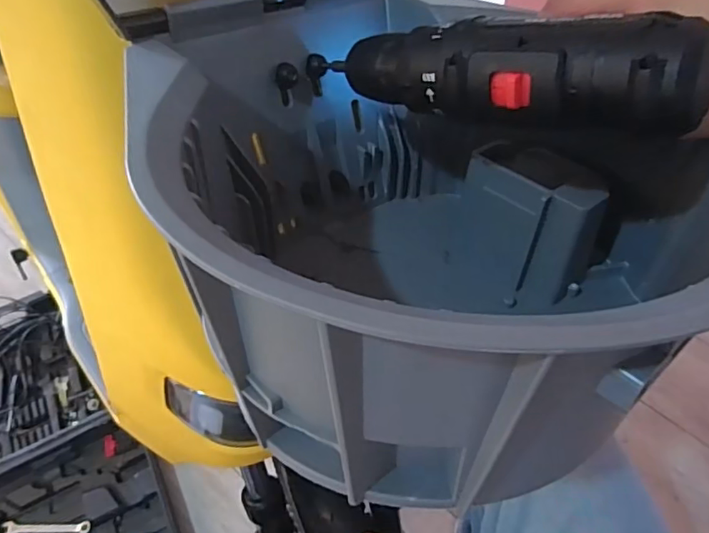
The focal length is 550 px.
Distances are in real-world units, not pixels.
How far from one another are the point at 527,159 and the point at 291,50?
168 millimetres

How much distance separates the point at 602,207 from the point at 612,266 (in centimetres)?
7.4

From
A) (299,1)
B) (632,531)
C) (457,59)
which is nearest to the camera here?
(457,59)

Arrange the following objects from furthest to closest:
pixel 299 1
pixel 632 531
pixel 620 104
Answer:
pixel 632 531 > pixel 299 1 > pixel 620 104

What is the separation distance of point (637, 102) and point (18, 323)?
3.964ft

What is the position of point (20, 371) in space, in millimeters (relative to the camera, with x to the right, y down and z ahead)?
(-656, 205, 1074)

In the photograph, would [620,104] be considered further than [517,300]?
No

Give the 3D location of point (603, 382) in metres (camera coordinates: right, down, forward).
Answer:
(0.086, 0.040, 0.188)

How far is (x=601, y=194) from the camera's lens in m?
0.306

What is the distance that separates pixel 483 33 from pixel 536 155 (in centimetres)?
12.4

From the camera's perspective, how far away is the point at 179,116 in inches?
8.97

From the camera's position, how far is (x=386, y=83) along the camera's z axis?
0.293m

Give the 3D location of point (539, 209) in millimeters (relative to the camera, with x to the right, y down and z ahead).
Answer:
(105, -32, 309)

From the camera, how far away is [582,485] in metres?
0.534

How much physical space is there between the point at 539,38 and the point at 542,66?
0.016m

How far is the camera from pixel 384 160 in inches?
15.75

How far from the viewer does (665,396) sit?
3.580 feet

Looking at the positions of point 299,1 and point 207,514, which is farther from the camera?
point 207,514

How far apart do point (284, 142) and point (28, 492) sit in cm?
93.6

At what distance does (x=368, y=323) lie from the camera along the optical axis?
14.6cm

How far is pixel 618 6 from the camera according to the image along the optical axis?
0.246 metres

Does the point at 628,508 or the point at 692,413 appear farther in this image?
the point at 692,413

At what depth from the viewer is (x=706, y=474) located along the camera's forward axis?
1.005 m
